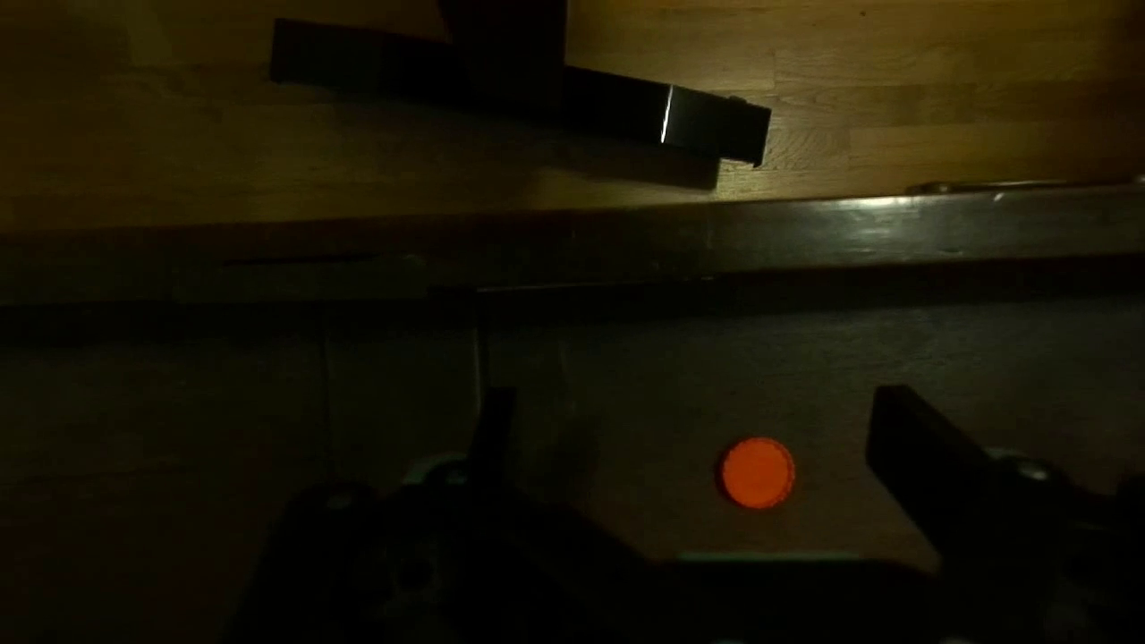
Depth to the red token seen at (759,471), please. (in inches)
It's roughly 11.7 in from the lens.
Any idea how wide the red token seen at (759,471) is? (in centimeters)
My estimate is 3.6 cm.
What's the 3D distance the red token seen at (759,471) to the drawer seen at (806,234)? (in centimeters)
roughly 13.6 cm
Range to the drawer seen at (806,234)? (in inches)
It's roughly 7.8 in from the lens.
